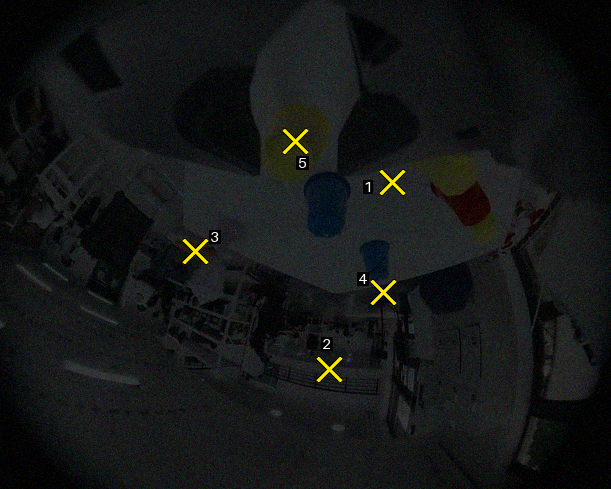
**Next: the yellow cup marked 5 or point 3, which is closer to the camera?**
yellow cup marked 5

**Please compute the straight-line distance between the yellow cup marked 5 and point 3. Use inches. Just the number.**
77.4

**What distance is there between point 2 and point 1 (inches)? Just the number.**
252.1

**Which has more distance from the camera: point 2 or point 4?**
point 2

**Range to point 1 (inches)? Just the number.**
7.4

